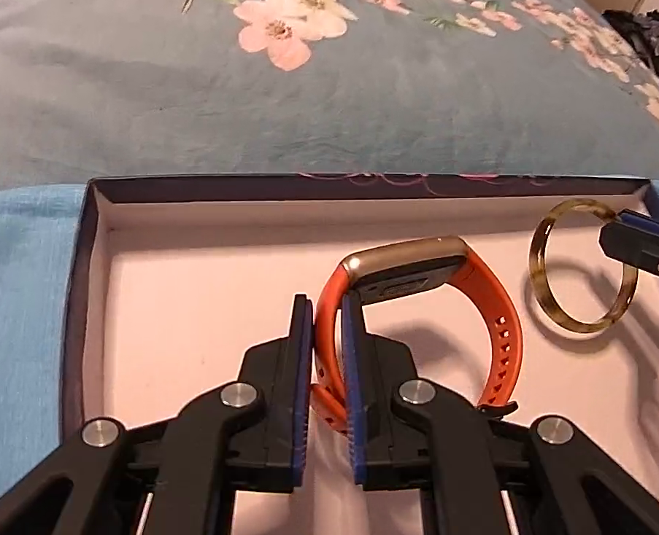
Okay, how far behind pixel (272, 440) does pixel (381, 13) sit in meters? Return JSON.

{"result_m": 0.35}

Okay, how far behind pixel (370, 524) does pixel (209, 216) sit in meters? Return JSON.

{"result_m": 0.03}

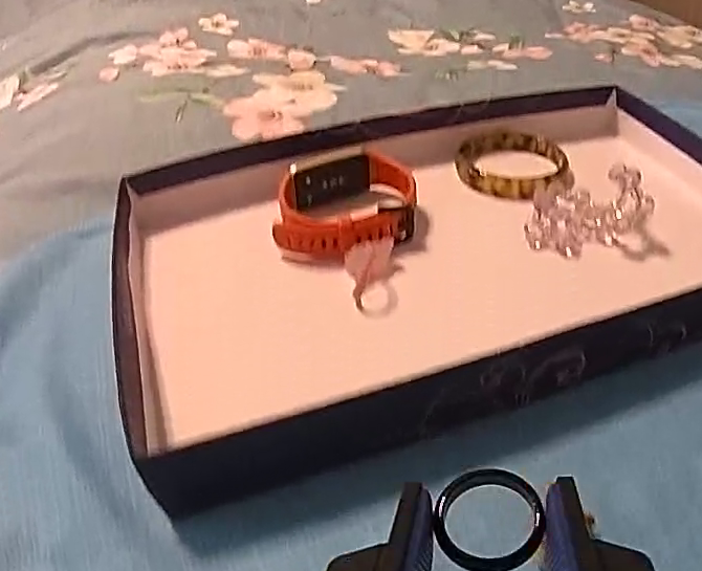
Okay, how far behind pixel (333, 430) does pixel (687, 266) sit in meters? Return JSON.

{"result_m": 0.08}

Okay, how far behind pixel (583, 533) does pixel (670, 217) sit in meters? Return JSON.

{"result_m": 0.21}

